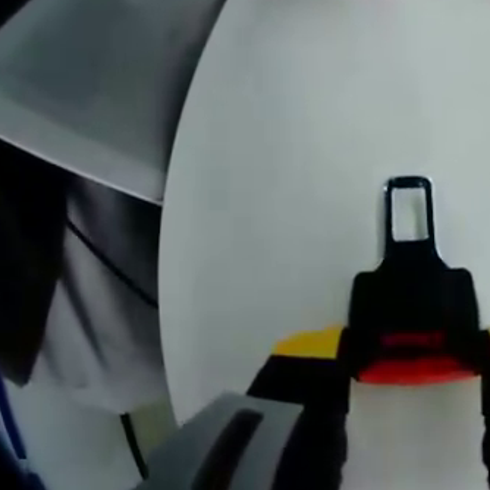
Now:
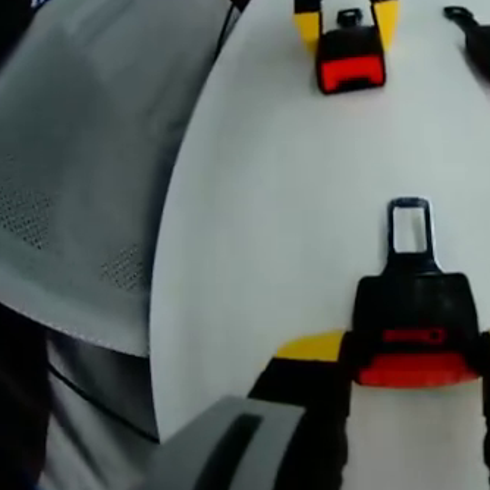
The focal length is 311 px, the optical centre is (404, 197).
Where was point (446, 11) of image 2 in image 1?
out of view
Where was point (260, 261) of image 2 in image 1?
[274, 103]
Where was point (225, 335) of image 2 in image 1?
[235, 162]
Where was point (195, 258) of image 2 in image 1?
[218, 109]
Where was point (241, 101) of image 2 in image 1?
out of view
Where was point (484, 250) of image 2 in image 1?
[465, 95]
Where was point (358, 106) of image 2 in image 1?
out of view
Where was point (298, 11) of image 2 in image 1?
out of view
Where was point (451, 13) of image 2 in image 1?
out of view
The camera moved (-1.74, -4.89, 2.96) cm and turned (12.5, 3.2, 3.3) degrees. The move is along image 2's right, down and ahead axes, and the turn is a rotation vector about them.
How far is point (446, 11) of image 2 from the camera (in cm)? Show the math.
Match in image 1: out of view, so can't triangulate
Depth by eye ≈ 29.4 cm
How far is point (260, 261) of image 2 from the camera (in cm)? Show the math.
Match in image 1: (274, 103)
Lens distortion: too large to triangulate
Depth by eye ≈ 14.9 cm
